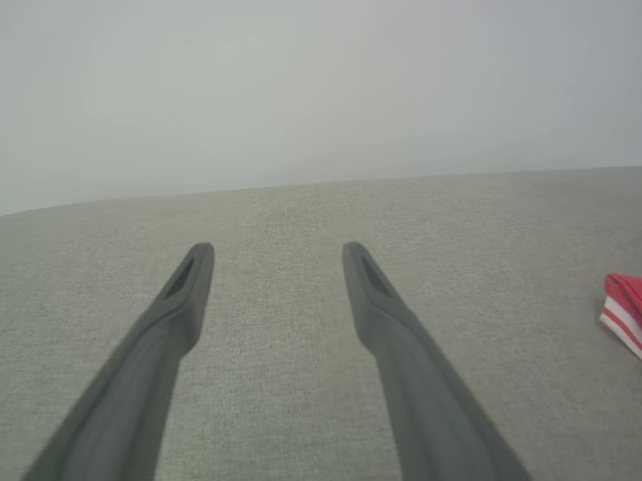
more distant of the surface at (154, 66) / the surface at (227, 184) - the surface at (227, 184)
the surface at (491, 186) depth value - 395 mm
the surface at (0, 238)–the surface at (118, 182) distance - 281 mm
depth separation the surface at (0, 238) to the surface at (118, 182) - 258 mm
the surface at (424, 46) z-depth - 511 mm
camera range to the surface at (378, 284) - 88 mm
